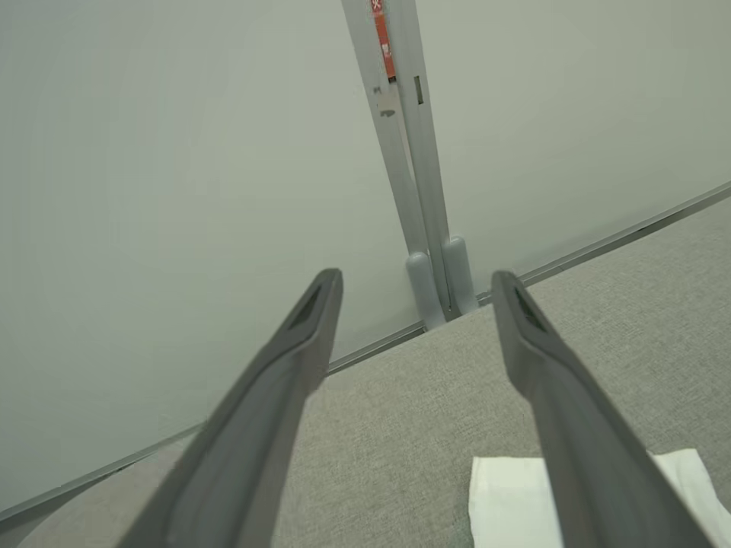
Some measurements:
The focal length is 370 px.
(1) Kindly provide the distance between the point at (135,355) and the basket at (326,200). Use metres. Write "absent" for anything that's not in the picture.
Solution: absent
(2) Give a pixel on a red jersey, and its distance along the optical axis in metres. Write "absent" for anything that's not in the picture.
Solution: absent
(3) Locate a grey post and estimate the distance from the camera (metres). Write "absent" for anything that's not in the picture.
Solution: (403,153), 0.503 meters
